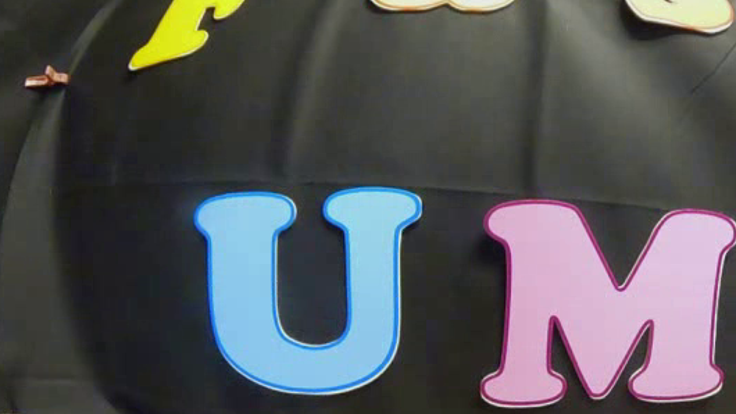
Straight-line distance, the surface at (581, 188) to the surface at (318, 371): 44.6 cm.
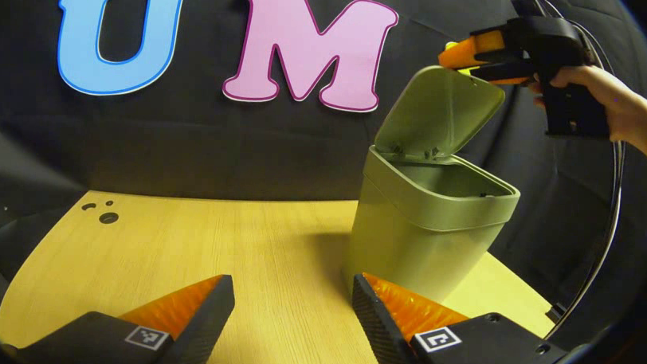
Straight-line distance, the surface at (437, 173) to the surface at (299, 289): 35.8 cm.
